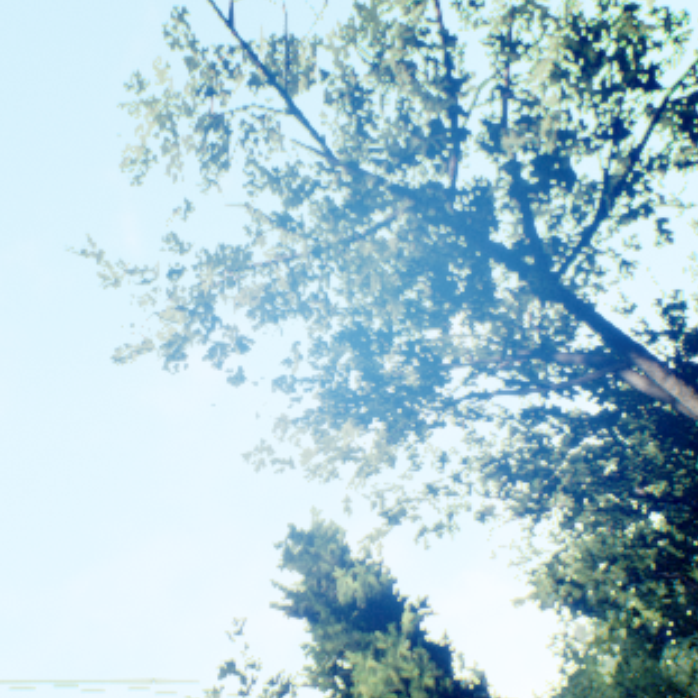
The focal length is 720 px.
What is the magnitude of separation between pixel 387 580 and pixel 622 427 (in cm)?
980

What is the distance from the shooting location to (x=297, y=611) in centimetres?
2533

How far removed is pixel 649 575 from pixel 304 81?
3809 cm

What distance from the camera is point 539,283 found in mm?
17723

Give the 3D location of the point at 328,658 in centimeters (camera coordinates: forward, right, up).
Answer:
(2445, -85, -1087)

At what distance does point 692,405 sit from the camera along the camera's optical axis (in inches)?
671

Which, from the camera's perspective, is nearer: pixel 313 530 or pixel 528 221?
pixel 528 221

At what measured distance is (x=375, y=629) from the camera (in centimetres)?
2401

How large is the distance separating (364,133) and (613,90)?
602 centimetres

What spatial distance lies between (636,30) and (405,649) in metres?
17.1

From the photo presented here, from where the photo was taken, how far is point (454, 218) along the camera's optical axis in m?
18.3

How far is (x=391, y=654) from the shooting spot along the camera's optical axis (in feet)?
72.4

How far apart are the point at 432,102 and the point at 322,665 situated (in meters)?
17.8

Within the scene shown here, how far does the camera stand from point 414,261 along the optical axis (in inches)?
699

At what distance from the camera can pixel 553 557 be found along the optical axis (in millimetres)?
46160

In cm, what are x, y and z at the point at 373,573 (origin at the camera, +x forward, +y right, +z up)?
(2530, 69, -803)

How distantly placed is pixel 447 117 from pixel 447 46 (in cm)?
180

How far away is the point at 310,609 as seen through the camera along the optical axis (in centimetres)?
2520

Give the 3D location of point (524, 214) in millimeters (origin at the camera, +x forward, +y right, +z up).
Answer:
(18711, 4025, 3165)
